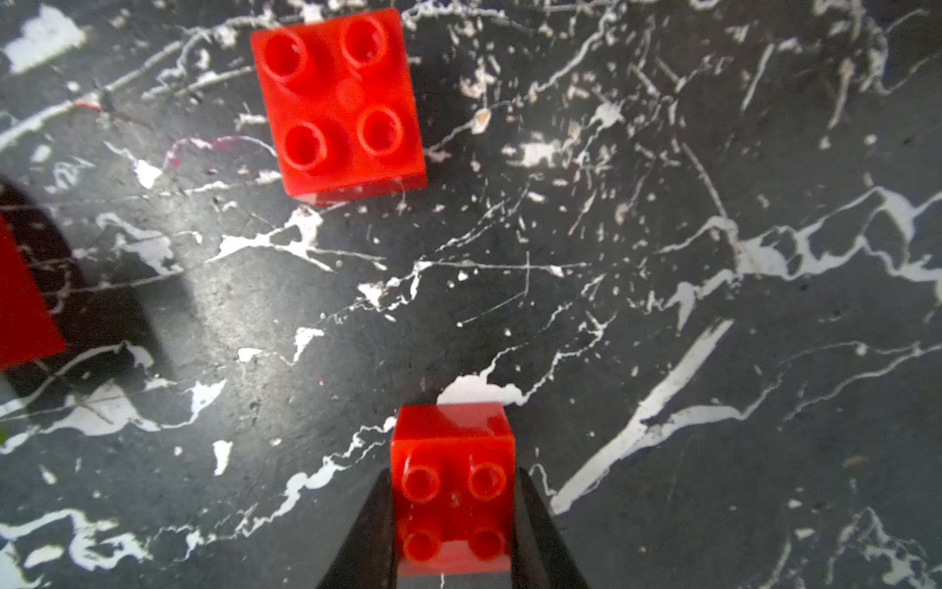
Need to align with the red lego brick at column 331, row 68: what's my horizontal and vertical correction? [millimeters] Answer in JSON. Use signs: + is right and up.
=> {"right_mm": -27, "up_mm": 97}
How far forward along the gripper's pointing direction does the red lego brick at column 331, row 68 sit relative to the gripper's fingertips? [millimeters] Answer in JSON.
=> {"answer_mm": 20}
